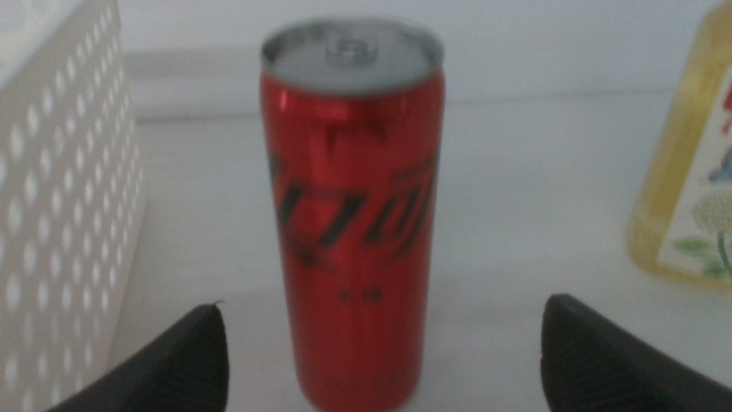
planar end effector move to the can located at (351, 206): 9 mm to the left, 17 mm up
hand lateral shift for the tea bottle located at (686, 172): 149 mm to the right
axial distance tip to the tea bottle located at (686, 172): 136 mm
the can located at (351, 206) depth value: 147 mm
